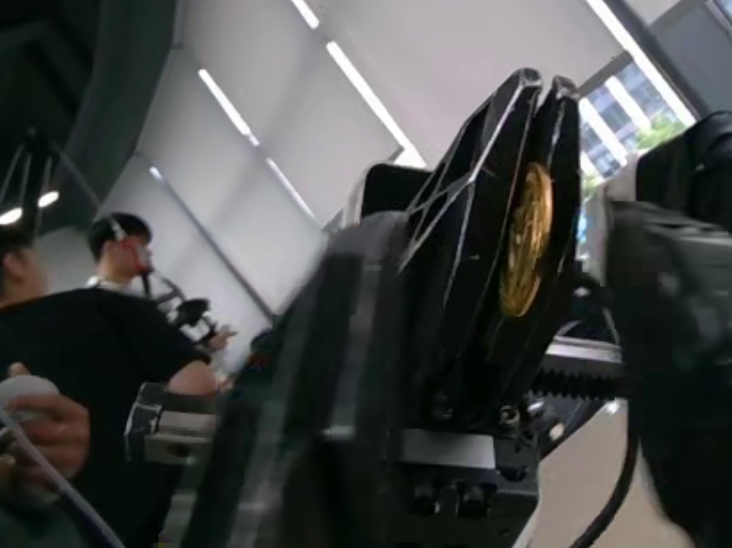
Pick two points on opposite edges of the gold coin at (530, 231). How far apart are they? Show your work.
Real span ~ 2.5 cm
Endpoints: (511, 318), (545, 167)
Apparent span = sqrt((545 - 511)**2 + (318 - 167)**2) = 155 px
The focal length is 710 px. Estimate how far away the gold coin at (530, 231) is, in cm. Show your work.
Depth = focal length * real span / apparent span = 710 * 2.5 / 155 = 11.5 cm
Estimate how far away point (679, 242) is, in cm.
8.0
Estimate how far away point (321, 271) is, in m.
0.077
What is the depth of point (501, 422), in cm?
13.0
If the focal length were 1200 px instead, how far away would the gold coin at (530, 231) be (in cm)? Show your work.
Depth = focal length * real span / apparent span = 1200 * 2.5 / 155 = 19.4 cm
